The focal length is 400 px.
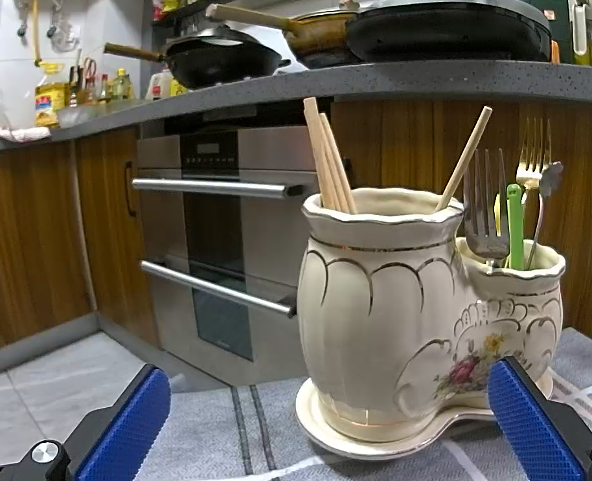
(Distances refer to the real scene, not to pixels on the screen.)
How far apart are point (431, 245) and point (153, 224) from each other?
918 mm

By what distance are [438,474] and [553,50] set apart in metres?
0.745

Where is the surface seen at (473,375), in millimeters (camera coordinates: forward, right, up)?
(206, 103, -79)

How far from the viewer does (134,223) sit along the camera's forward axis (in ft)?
3.438

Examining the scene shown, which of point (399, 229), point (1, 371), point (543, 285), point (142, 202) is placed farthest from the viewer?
point (1, 371)

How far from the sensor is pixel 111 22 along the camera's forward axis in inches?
59.71

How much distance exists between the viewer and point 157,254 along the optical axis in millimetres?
1006

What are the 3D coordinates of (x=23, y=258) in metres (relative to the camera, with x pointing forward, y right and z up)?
(1.146, -0.946, -0.052)

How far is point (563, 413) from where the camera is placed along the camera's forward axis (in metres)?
0.072

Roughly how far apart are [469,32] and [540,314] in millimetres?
385

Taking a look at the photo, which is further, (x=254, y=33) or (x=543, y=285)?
(x=254, y=33)

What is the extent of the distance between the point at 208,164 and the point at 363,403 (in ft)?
2.253

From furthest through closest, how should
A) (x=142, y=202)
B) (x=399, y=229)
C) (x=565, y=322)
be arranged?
(x=142, y=202), (x=565, y=322), (x=399, y=229)

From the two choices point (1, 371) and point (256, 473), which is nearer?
point (256, 473)

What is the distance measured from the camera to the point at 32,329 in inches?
47.02

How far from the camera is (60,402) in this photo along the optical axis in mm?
984

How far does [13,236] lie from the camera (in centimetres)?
110.7

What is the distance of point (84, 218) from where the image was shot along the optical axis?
1.287 meters

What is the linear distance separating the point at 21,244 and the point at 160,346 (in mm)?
617

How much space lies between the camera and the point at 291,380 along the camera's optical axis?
29.6 cm

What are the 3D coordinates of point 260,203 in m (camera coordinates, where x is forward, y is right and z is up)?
(0.733, -0.065, 0.068)

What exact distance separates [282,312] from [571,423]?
642mm

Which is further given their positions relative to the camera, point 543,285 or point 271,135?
point 271,135
